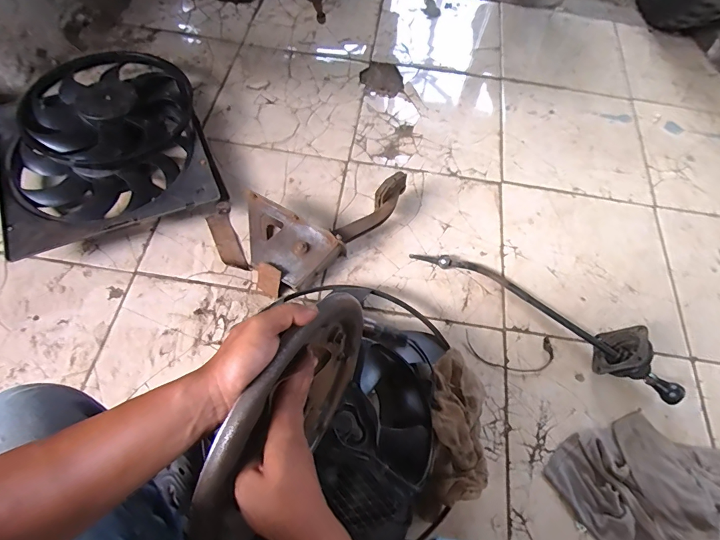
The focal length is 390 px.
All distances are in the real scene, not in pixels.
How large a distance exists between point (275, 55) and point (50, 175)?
65.1 cm

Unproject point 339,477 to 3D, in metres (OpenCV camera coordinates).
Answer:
(-0.033, 0.323, 0.606)

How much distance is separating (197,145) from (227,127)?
0.550 feet

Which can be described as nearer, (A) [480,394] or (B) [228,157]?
(A) [480,394]

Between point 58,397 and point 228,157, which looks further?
point 228,157

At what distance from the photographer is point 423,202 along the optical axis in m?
0.955

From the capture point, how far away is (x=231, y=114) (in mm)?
1031

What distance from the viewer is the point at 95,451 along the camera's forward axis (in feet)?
0.924

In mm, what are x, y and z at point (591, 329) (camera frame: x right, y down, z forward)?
(494, 127, 830)

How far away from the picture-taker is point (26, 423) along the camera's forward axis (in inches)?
12.17

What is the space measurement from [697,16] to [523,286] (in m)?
0.926

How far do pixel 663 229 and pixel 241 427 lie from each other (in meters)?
1.062

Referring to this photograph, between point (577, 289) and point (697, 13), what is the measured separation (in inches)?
34.03

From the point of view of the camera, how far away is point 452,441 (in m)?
0.629

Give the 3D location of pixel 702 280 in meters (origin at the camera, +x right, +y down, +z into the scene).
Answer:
(0.788, 0.024, 0.894)

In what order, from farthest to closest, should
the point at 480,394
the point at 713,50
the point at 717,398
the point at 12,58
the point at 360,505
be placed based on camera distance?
the point at 713,50 → the point at 12,58 → the point at 717,398 → the point at 480,394 → the point at 360,505

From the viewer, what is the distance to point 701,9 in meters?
1.035

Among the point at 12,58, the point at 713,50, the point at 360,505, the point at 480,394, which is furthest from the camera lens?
the point at 713,50

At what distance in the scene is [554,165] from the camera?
1.019 m

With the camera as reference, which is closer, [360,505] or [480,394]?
[360,505]

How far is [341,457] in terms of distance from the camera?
0.591 meters

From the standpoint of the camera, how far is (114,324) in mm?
750

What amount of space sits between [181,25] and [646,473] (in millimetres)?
1572
